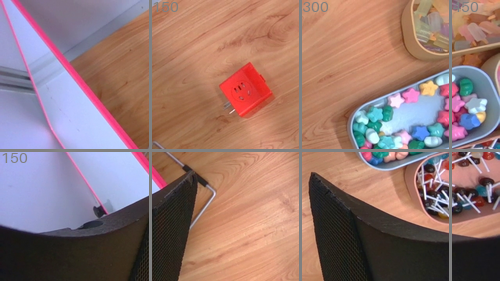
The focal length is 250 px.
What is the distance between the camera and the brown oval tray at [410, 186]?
About 37.8 cm.
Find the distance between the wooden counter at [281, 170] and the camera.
About 42.9 cm.
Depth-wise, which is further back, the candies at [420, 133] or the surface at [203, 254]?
The surface at [203, 254].
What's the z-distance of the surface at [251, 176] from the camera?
About 43.9 cm.
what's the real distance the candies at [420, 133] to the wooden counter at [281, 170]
About 21.5 cm.
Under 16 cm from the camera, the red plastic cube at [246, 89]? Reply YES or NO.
NO.
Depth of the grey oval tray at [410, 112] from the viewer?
About 38.3 cm.
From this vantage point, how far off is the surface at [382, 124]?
About 38.9 cm.
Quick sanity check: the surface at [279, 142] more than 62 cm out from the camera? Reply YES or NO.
NO.
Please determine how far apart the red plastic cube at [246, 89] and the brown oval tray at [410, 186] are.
About 28.4 cm.
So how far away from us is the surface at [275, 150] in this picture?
About 42.9 cm.
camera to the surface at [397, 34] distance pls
About 38.6 cm.
